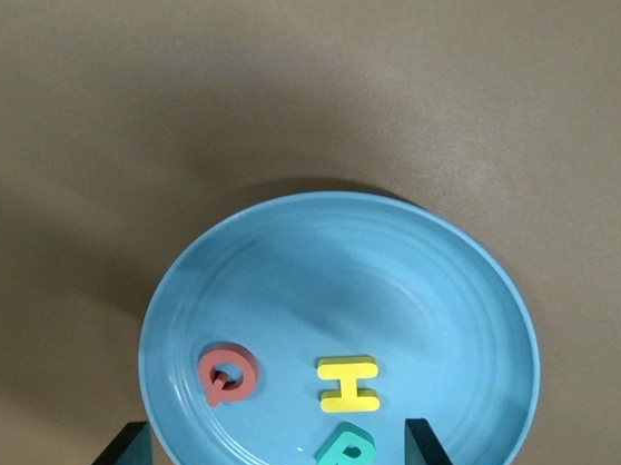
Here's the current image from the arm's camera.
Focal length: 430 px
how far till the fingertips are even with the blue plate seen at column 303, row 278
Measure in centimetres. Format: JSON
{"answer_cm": 6.2}

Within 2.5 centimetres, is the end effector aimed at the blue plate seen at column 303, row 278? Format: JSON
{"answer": false}

